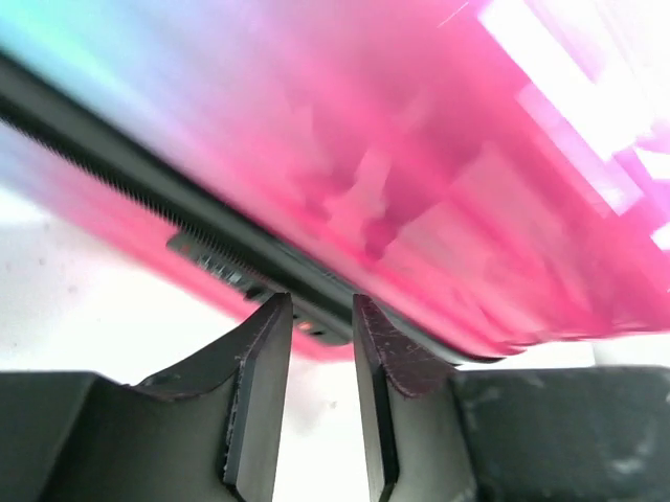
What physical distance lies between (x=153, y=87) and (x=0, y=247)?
0.15 meters

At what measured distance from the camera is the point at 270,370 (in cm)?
10.1

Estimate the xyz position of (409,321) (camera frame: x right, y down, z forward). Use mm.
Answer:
(33, 29, 187)

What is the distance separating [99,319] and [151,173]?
0.413ft

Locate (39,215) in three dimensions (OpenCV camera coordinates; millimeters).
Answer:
(-157, -21, 212)

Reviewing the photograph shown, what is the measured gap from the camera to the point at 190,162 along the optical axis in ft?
0.42

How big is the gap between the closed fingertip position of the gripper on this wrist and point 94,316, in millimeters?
143

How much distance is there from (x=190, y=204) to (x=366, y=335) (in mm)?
78

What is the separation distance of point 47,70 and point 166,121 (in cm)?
3.3

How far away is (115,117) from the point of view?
0.12 metres

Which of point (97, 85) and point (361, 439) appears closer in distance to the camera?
point (97, 85)

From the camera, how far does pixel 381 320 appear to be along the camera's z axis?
112 mm

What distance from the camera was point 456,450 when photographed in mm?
33

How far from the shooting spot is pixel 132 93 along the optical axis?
110 mm

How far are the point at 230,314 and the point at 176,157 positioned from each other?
5.90 inches

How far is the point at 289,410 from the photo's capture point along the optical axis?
0.28 m

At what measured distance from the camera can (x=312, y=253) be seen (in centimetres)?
15.9

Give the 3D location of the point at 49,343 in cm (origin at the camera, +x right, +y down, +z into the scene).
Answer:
(-14.4, 4.3, 20.2)

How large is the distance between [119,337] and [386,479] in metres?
0.20

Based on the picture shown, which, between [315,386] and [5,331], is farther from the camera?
[315,386]

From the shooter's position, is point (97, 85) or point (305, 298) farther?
point (305, 298)

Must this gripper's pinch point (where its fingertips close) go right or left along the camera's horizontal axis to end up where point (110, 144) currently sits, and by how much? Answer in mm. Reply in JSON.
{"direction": "left", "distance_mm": 65}

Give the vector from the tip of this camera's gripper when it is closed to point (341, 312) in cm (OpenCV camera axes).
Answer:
(0.7, 0.7, 2.6)

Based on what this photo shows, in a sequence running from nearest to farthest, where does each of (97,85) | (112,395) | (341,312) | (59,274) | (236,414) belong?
(112,395)
(236,414)
(97,85)
(341,312)
(59,274)

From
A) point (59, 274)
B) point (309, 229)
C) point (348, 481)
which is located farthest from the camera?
point (348, 481)

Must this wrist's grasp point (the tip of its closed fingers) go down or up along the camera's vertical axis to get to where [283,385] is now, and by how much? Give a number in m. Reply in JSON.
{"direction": "down", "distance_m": 0.023}

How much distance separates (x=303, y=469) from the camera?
271mm
